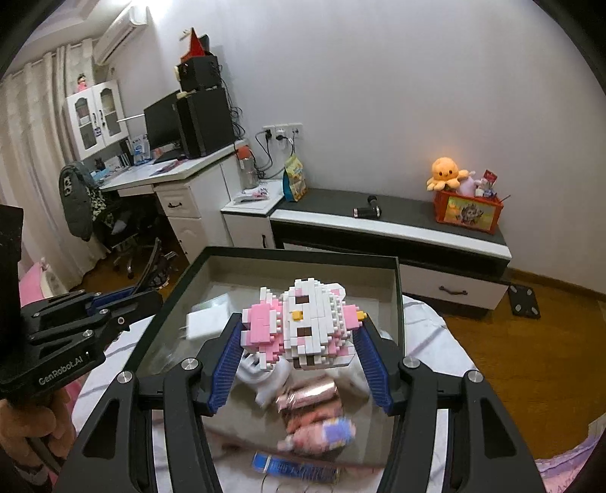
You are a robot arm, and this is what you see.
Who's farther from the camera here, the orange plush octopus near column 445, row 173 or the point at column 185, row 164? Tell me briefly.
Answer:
Farther: the point at column 185, row 164
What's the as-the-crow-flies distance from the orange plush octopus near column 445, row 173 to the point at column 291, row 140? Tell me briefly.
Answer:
Somewhere around 809 millimeters.
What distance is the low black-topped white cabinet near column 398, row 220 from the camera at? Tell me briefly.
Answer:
About 971 millimeters.
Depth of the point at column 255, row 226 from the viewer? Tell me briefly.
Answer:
Depth: 1181 millimeters.
